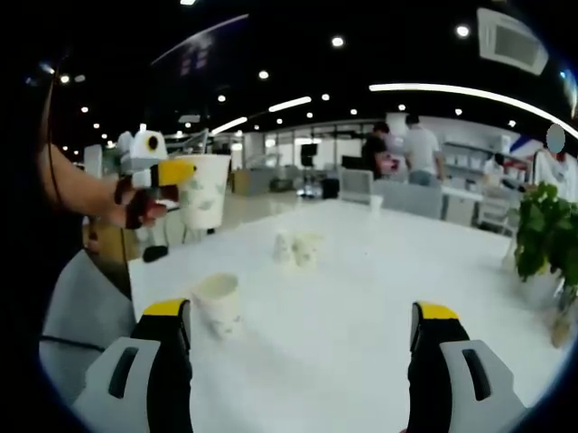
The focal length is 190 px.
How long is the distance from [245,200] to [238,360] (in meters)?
5.090

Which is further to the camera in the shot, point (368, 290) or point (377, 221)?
point (377, 221)

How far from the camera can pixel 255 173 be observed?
5469mm

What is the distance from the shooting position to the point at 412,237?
65.5cm

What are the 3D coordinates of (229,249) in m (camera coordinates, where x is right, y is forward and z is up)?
(-0.220, 0.583, -0.097)

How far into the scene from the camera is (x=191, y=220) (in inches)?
7.72

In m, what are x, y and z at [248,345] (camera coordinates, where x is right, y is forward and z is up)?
(-0.079, 0.249, -0.200)

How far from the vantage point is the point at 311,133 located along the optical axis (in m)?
5.767

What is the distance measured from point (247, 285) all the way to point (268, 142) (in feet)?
19.571

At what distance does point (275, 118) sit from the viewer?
5509 millimetres

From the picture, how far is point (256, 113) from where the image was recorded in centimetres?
495.9

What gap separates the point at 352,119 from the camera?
519.4 cm

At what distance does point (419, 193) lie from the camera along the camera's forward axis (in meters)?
0.941

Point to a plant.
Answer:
(545,230)

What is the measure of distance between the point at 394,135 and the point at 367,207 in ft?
7.435

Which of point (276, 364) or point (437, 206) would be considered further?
point (437, 206)

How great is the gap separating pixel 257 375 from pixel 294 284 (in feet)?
0.777

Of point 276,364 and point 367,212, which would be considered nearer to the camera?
point 276,364
